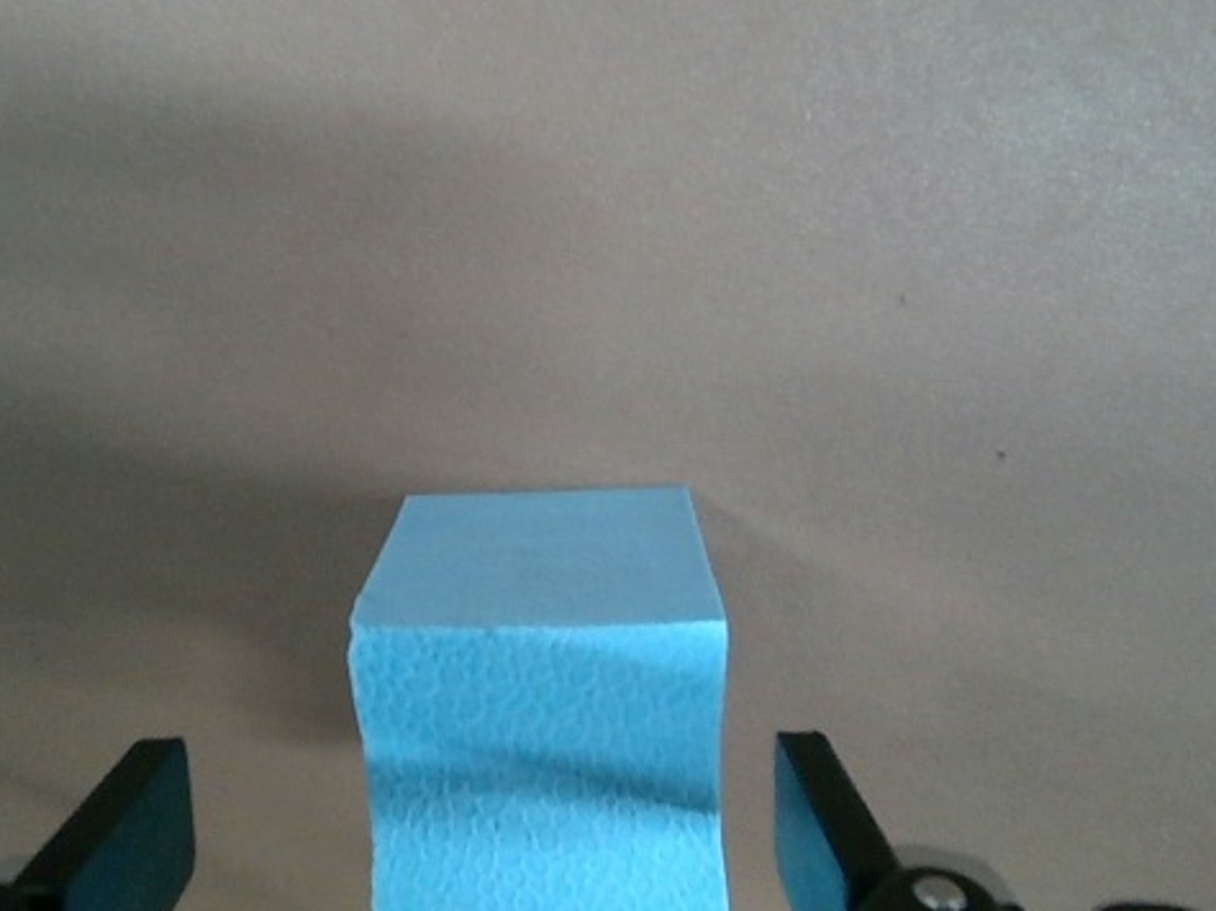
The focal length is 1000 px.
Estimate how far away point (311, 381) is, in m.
0.202
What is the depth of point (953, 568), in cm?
20.8
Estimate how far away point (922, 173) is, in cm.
18.8
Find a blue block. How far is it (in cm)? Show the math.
Pixel: (534, 630)
Edge pixels: (361, 721), (720, 716)
Apparent size = √((720 − 361)² + (721 − 716)²) = 359 px
Actual size ≈ 5.1 cm
Distance from the camera = focal length × actual size / apparent size = 1000 × 5.1 / 359 = 14.2 cm
